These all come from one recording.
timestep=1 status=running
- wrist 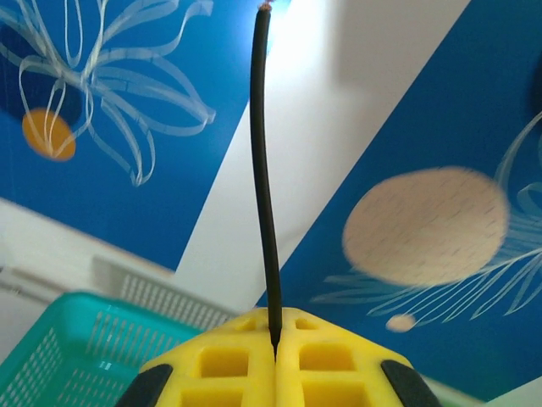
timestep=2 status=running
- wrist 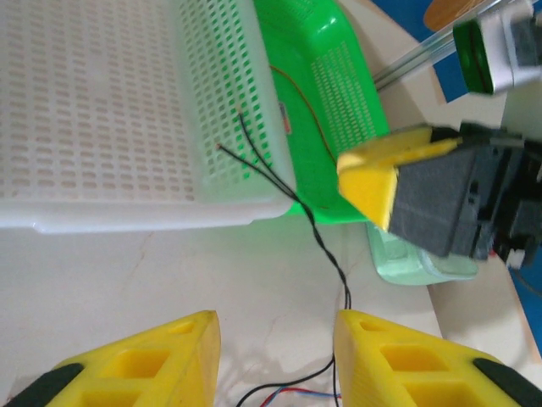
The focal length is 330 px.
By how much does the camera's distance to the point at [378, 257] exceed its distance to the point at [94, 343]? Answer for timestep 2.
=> 0.288 m.
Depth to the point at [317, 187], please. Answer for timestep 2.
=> 0.502 m.
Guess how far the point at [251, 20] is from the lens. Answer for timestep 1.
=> 0.279 m.
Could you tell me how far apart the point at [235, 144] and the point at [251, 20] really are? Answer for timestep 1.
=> 0.116 m.
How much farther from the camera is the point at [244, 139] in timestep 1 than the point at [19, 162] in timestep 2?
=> 0.087 m.
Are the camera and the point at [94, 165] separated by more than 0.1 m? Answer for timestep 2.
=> Yes.
